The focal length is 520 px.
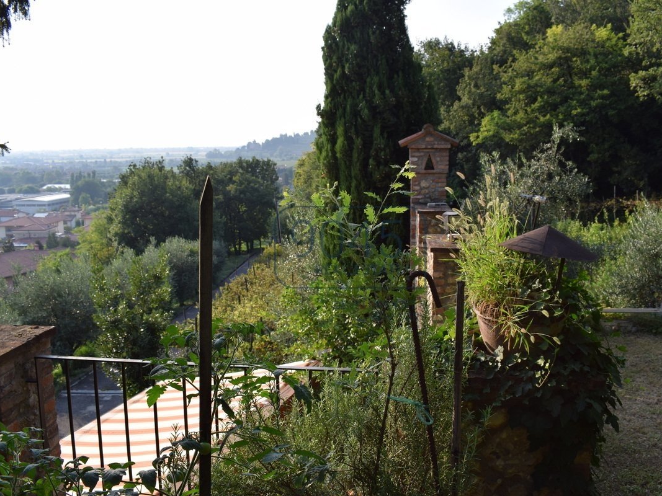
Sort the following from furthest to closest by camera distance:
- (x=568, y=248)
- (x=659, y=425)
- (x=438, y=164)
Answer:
(x=438, y=164)
(x=659, y=425)
(x=568, y=248)

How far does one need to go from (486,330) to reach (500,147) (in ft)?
56.1

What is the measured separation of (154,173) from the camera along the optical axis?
27.1m

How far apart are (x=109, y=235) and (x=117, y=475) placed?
27.5m

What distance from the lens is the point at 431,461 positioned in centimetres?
166

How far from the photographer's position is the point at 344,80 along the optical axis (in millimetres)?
9310

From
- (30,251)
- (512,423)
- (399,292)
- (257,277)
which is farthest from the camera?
(30,251)

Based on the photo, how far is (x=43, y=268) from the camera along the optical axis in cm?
1594

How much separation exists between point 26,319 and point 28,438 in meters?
14.4

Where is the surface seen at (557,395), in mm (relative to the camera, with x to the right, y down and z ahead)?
(964, 627, 2216)

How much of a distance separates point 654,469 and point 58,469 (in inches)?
123

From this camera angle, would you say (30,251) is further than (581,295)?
Yes

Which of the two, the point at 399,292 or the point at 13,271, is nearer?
the point at 399,292

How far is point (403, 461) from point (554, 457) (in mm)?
1062

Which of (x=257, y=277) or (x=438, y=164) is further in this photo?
(x=257, y=277)

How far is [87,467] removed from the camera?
1.07 meters

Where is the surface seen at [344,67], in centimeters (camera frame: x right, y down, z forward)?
(24, -321, 931)

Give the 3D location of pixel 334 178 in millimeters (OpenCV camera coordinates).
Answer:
(55, -1233, 9234)

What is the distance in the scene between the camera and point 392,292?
1528mm

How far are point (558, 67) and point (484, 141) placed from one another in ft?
10.5

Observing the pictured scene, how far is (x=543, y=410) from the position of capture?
2253mm

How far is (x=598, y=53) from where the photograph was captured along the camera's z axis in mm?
16296

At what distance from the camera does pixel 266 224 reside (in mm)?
31906
